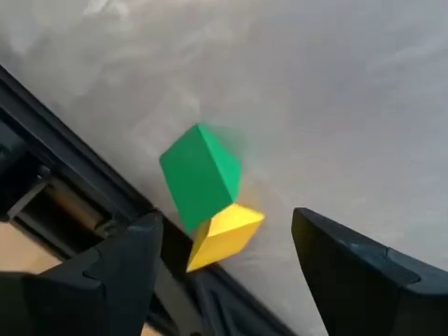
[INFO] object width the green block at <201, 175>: 3.4 centimeters
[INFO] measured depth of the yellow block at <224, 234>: 14.7 centimeters
